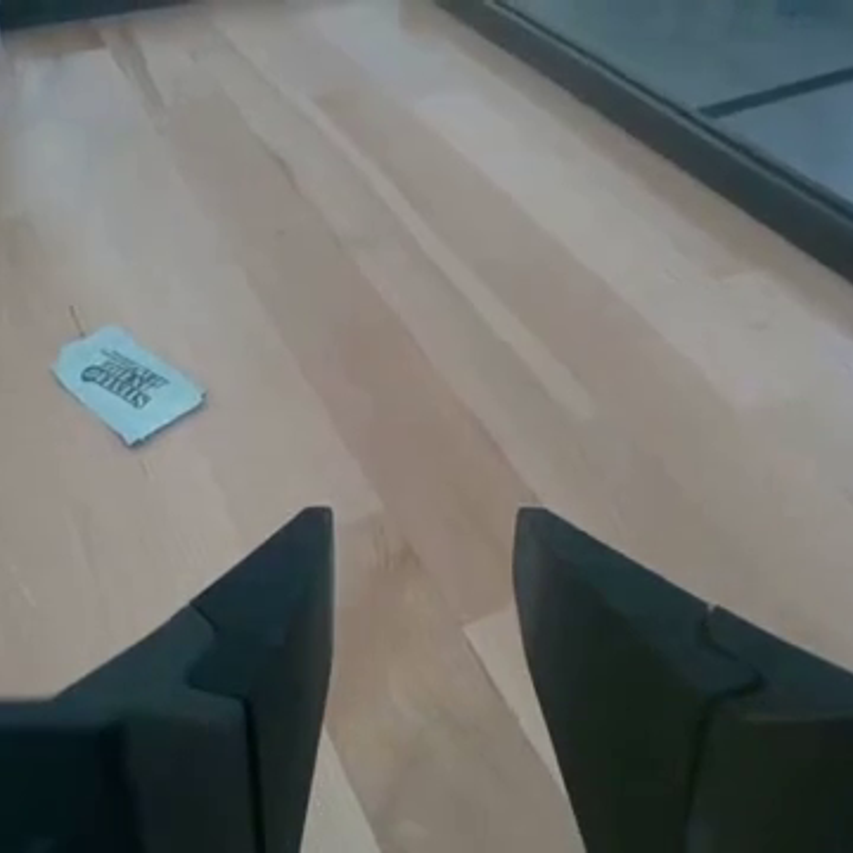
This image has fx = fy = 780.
gripper lateral delta to the pale green packet (cm; use signs: + is right): -9.9
the pale green packet z-depth (cm): 29.6
